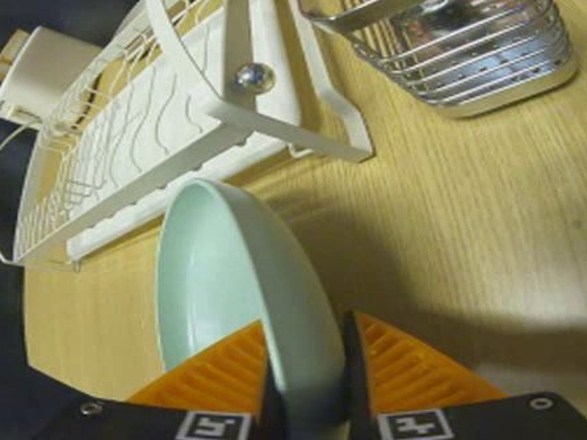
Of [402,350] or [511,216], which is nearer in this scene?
[402,350]

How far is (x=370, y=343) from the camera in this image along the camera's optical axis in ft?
0.40

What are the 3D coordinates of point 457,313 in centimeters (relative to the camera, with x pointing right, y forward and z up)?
(6.9, 17.1, -4.7)

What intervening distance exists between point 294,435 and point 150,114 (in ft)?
1.24

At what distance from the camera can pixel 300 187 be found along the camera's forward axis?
0.25 metres

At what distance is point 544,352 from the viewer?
0.14 m

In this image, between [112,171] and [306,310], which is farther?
[112,171]

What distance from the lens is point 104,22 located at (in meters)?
0.67

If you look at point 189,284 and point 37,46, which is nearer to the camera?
point 189,284

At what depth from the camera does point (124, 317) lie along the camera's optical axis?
36.8 centimetres

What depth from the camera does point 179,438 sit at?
74 mm

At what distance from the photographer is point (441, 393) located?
9.2cm

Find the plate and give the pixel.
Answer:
[239, 283]

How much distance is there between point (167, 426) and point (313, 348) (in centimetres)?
4.7

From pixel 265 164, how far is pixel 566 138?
18.4 cm

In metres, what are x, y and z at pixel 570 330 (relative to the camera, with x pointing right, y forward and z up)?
(0.104, 0.135, -0.052)

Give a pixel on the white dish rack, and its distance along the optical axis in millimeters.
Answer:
(159,104), 392 millimeters

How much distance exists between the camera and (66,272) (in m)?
0.51

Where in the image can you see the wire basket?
[451,32]

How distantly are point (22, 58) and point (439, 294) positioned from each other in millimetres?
678
